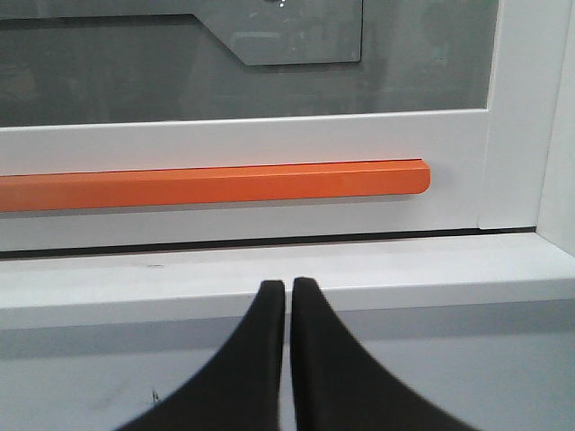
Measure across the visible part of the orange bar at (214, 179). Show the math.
Real size ≈ 2.7 cm
Edges: (214, 167), (215, 201)
Size in pixels = √((215 − 214)² + (201 − 167)²) = 34 px
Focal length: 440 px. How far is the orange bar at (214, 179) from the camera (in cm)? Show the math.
Distance from the camera = focal length × real size ÷ size in pixels = 440 × 2.7 ÷ 34 = 34.9 cm
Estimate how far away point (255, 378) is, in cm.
7.2
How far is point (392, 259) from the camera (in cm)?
36.2
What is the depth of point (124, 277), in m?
0.344
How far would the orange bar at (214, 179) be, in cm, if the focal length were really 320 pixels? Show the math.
Distance from the camera = focal length × real size ÷ size in pixels = 320 × 2.7 ÷ 34 = 25.4 cm
